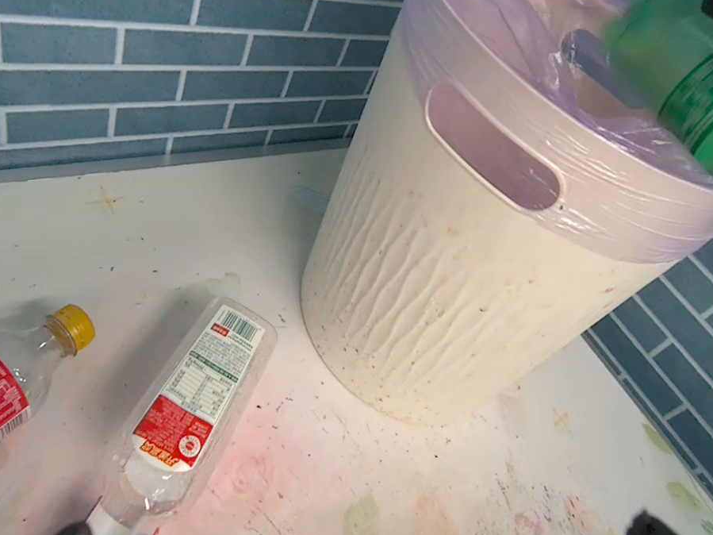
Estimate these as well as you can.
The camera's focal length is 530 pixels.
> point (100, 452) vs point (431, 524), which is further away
point (431, 524)
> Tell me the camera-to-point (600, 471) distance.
21.3 inches
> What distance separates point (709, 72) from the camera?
9.7 inches
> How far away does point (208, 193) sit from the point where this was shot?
21.3 inches
